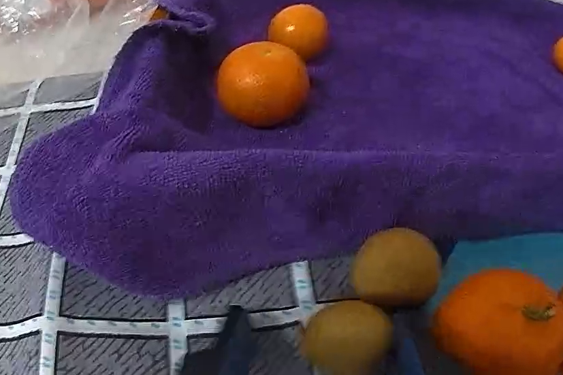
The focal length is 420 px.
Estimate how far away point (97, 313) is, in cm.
11.7
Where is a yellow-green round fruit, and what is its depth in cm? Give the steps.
Pixel: (348, 336)
Endpoints: (324, 371), (369, 304)
Apparent size = sqrt((369 - 324)^2 + (371 - 304)^2) = 81 px
True size: about 2.2 cm
Depth = focal length * true size / apparent size = 420 * 2.2 / 81 = 11.4 cm
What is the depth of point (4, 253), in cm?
12.6
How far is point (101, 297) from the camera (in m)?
0.121
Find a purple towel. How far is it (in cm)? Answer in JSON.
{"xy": [438, 121], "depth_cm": 19.3}
